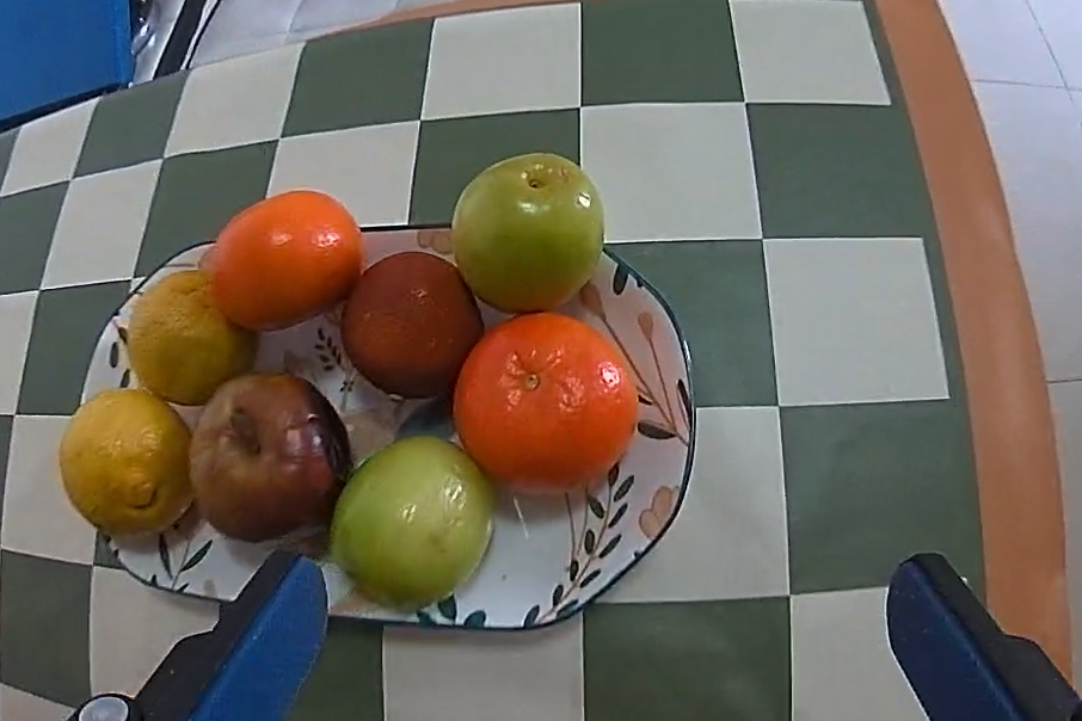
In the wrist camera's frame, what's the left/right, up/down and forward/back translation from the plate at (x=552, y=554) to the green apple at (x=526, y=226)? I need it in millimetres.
7 mm left, 114 mm up, 23 mm back.

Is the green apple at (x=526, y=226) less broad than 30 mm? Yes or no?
No.

